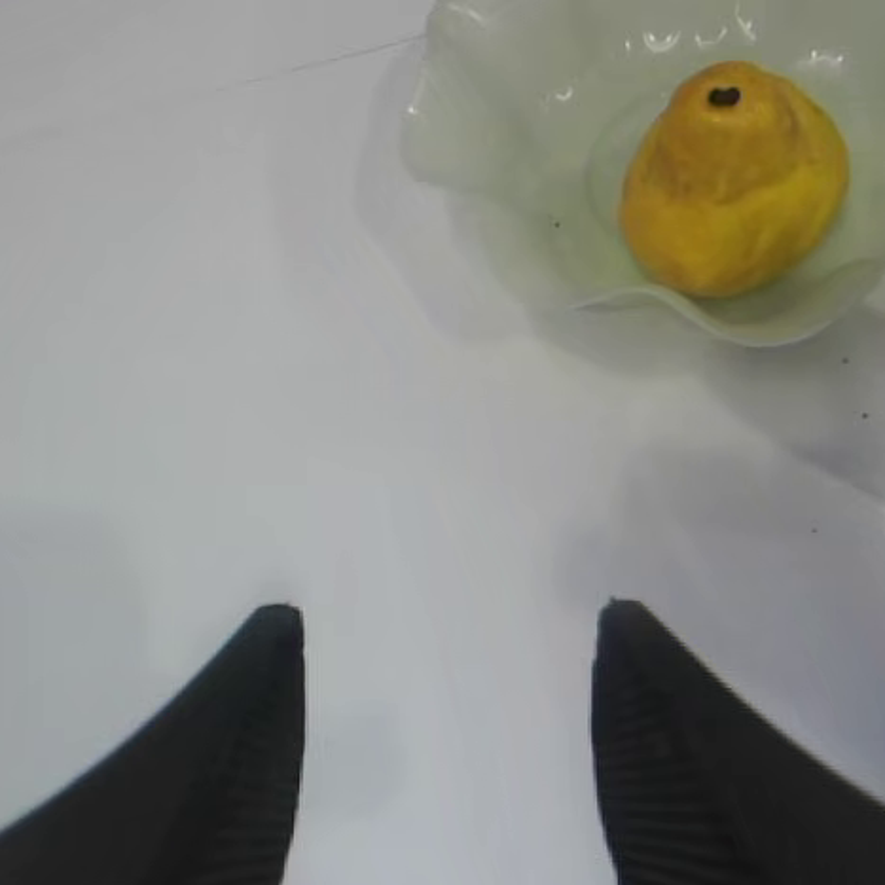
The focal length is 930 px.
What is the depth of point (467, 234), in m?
0.373
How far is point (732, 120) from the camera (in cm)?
26.8
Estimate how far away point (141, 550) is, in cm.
33.3
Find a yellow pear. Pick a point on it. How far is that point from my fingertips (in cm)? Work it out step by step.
Where the fingertips would meet: pixel (446, 669), depth ~ 12.0 cm
Yellow pear: pixel (738, 179), depth ~ 28.3 cm
Ahead = object depth - fingertip depth = 28.3 - 12.0 = 16.3 cm
Right of the fingertips ~ 9.1 cm
Down from the fingertips ~ -10.6 cm
Total distance = sqrt(ahead**2 + right**2 + down**2) = sqrt(16.3**2 + 9.1**2 + (-10.6)**2) = 21.5 cm
